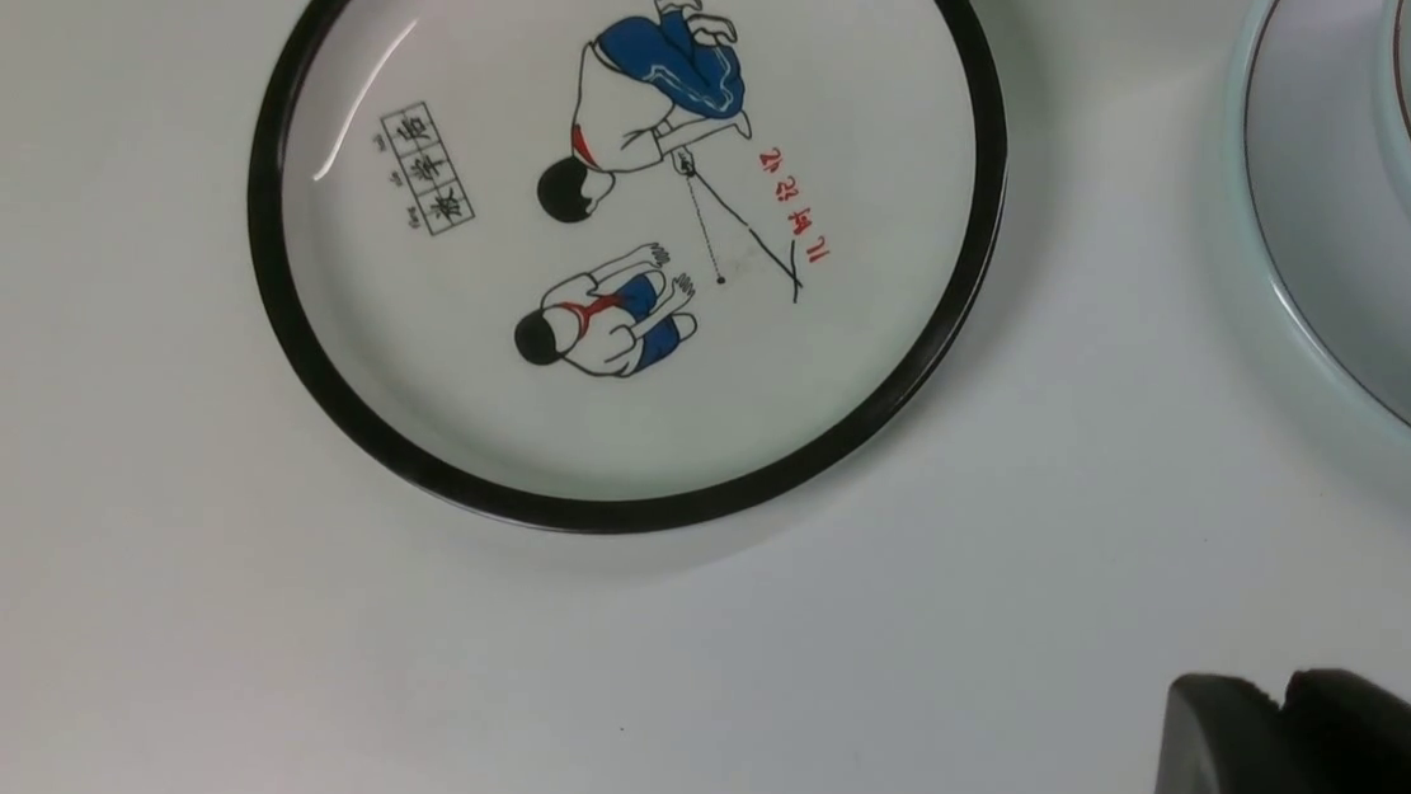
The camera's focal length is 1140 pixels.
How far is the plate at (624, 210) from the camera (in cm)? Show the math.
Actual size ≈ 17.9 cm
Edges: (255, 265), (986, 265)
Size in pixels = 986 - 255 = 731 px
Depth = focal length × actual size / size in pixels = 1140 × 17.9 / 731 = 27.9 cm
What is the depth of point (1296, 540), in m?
0.282
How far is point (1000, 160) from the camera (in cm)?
28.0
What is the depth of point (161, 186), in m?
0.315
